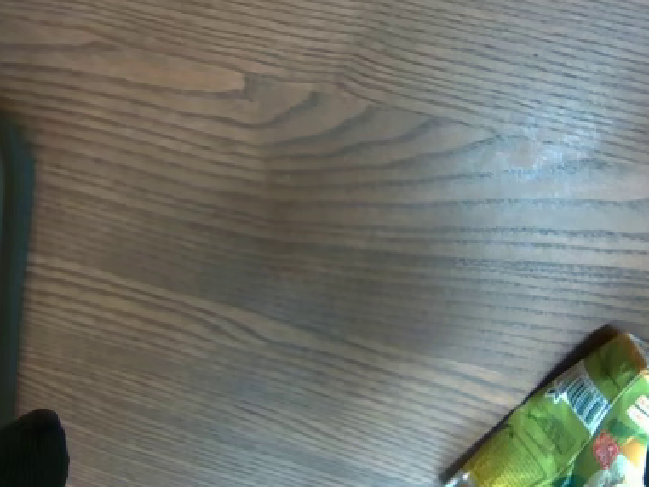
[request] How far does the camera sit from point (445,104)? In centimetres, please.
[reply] 27.7 centimetres.
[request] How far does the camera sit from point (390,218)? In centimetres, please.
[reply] 28.8 centimetres.
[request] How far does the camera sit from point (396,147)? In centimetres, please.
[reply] 28.4 centimetres.
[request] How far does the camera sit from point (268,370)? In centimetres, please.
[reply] 30.9 centimetres.
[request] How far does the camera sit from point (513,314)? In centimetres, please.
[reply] 28.4 centimetres.
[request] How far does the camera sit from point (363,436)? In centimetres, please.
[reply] 30.5 centimetres.
